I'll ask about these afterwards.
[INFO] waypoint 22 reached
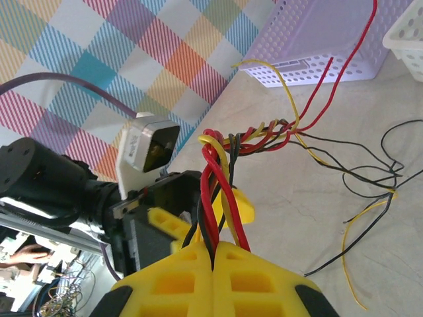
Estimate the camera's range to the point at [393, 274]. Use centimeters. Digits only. 25.1
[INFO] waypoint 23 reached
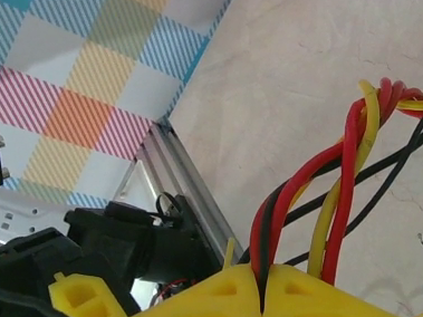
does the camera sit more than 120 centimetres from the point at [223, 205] no
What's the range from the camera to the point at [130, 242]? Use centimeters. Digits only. 45.5
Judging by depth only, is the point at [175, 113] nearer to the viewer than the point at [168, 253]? no
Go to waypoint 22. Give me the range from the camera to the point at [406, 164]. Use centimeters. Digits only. 28.9
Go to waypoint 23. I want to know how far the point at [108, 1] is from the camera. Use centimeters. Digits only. 66.5
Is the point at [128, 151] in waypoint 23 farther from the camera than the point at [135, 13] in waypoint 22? yes
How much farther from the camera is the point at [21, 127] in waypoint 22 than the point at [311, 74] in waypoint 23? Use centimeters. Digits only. 17.2
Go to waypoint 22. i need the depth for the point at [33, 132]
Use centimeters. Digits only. 63.7
